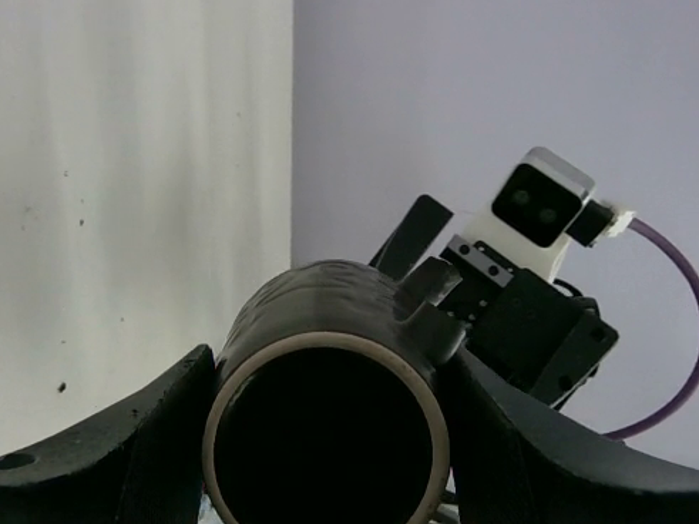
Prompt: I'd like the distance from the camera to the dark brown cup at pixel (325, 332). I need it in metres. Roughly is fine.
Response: 0.11

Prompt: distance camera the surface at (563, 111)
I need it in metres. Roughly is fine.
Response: 0.71

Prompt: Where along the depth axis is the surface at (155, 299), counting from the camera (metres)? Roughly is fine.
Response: 0.35

